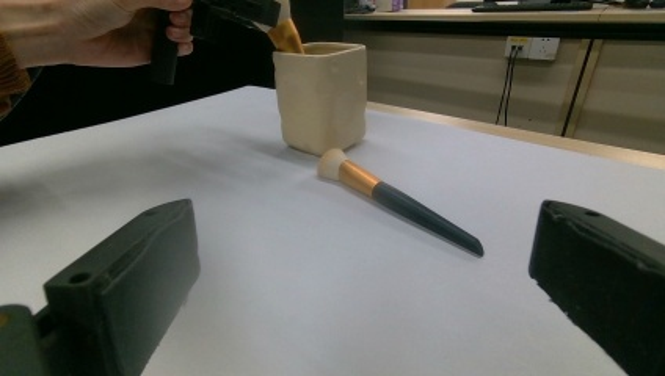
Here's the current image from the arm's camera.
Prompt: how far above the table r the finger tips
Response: 9.7 cm

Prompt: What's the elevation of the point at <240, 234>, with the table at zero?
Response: 0.0 cm

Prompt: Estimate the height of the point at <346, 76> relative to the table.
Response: 8.3 cm

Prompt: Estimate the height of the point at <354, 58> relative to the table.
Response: 9.9 cm

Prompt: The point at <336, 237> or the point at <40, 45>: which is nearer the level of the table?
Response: the point at <336, 237>

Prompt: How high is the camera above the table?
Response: 15.9 cm

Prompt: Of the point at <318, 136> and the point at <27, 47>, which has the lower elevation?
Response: the point at <318, 136>

